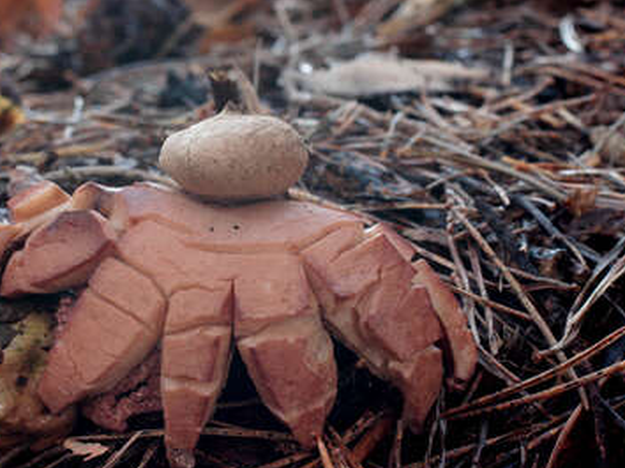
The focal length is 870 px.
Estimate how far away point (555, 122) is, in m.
0.250
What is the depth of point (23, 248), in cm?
16.6
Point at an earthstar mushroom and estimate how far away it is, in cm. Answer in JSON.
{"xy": [225, 290], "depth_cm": 15.6}
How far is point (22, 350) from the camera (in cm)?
16.7
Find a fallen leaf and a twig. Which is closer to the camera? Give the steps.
Fallen leaf: pixel (387, 75), depth: about 26.0 cm
Twig: pixel (557, 389), depth: about 16.9 cm
Compare the depths: 16.9 < 26.0
Closer to the camera: twig
